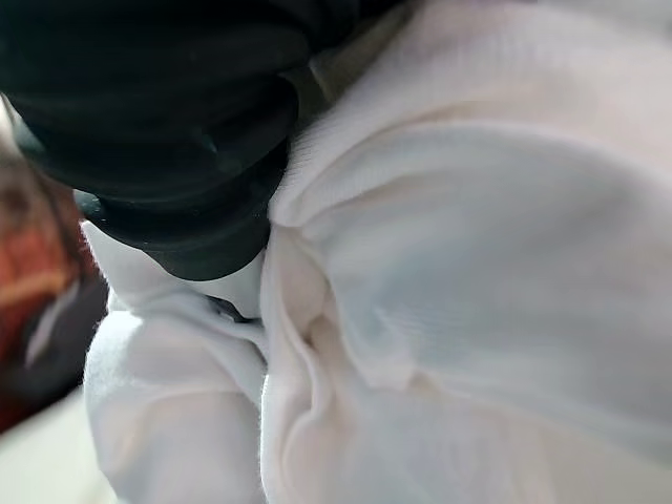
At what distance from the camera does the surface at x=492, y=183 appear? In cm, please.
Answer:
Maybe 6.2cm.
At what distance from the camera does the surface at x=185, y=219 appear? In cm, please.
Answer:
Maybe 6.4cm.
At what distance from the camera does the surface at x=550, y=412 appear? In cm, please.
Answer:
Maybe 6.6cm.
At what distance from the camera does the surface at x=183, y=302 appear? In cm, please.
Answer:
Maybe 9.4cm.
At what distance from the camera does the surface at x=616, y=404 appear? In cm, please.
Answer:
Maybe 6.1cm.
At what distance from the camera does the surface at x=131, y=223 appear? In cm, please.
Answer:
Maybe 6.5cm.
